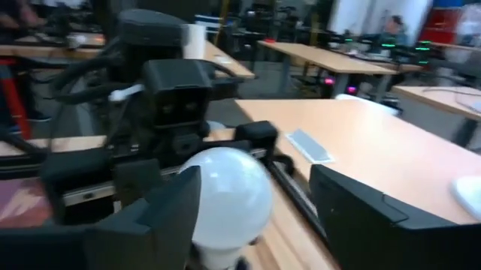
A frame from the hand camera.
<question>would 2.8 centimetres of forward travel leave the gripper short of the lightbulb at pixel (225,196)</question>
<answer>nope</answer>
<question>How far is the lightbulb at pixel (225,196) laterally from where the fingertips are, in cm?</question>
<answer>left: 1.8 centimetres</answer>
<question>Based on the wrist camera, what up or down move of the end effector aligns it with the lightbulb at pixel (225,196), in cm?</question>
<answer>down: 2.0 centimetres</answer>
